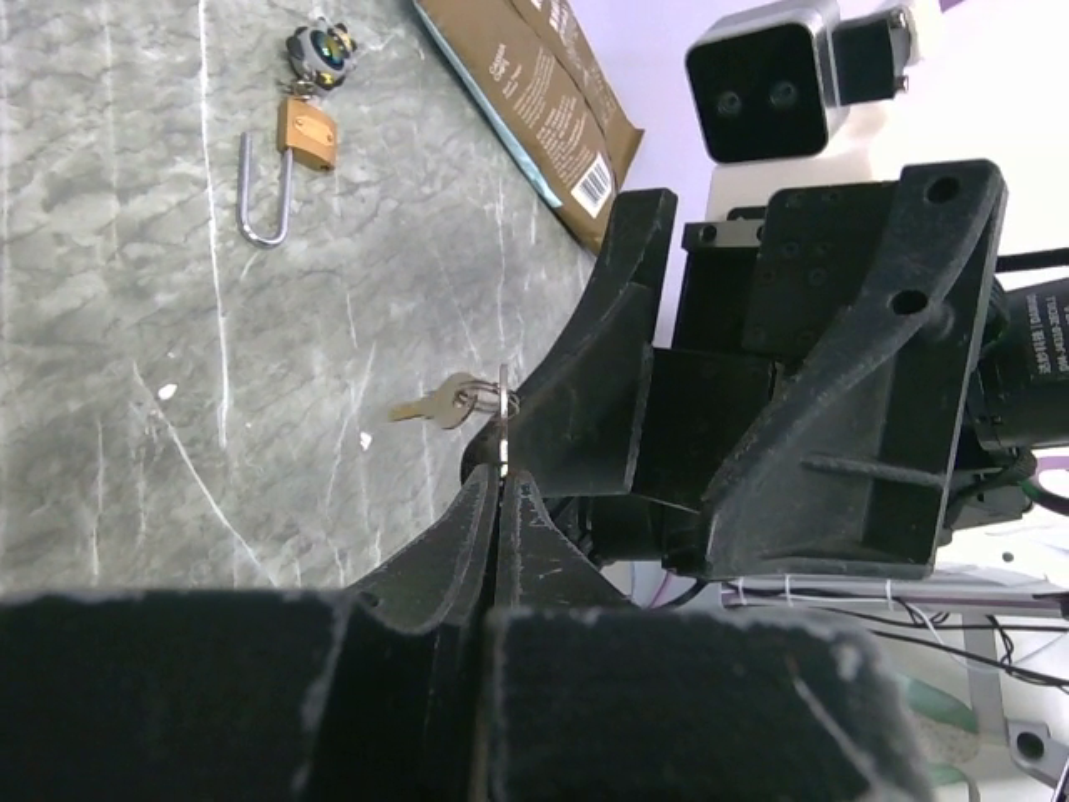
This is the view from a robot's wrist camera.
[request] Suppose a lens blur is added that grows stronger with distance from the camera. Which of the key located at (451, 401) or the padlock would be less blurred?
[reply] the key
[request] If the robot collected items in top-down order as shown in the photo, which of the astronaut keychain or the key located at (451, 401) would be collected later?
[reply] the key
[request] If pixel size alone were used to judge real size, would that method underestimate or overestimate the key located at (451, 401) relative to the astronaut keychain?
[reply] overestimate
